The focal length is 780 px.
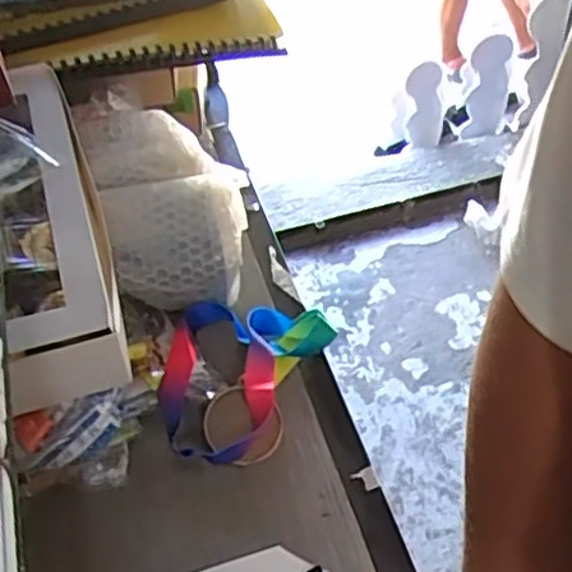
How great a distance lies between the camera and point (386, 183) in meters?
1.900

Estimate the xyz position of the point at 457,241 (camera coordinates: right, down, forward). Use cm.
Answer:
(40.0, -10.3, 179.0)

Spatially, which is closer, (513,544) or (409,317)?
(513,544)

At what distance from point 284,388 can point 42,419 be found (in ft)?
0.669

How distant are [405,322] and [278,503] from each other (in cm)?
109.2

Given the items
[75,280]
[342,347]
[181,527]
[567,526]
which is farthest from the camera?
[342,347]

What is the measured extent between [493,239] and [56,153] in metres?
1.344

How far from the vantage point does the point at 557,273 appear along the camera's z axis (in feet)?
1.098

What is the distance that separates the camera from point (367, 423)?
60.15 inches

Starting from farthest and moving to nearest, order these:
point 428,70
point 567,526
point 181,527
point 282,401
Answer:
point 428,70, point 282,401, point 181,527, point 567,526

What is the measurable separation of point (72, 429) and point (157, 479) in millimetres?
88

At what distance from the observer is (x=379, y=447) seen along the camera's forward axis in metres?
1.494

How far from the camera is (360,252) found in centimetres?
178.8

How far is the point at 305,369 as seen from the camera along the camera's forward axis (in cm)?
68.8

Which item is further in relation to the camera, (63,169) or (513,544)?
(63,169)

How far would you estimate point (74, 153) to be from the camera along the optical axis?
0.635m

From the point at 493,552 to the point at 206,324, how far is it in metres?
0.380

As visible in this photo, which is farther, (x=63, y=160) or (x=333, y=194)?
(x=333, y=194)

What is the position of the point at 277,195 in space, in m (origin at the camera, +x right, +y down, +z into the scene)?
(-0.020, -0.217, 1.864)

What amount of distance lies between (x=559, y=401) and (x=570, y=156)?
4.78 inches

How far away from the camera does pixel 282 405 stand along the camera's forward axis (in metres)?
0.658

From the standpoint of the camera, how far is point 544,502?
388mm

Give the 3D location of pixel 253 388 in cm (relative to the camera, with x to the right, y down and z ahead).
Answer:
(-2.7, 8.4, 64.6)
